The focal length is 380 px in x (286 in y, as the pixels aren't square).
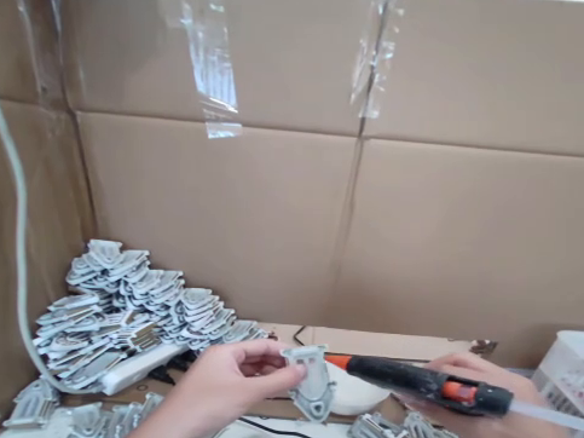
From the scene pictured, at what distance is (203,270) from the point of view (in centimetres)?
58.4

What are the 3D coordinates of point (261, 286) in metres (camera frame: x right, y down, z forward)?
(-0.048, 0.138, 0.584)

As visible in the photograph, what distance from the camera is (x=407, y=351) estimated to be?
0.687 meters

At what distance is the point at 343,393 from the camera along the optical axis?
45.4 centimetres

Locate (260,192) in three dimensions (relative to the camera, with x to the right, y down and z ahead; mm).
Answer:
(-41, -42, 546)

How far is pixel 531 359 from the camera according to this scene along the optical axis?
58.4 cm

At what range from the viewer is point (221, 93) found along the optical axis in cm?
51.3

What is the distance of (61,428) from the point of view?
39.0cm

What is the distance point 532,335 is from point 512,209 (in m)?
0.286

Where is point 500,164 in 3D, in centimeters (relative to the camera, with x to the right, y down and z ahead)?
(25.7, -8.5, 50.4)

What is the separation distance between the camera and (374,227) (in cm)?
54.0

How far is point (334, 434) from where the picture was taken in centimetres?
40.6

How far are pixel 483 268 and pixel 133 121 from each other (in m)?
0.531

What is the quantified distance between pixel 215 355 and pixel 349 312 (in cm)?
37.7

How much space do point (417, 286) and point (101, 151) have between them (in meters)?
0.497

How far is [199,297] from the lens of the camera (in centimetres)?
52.5
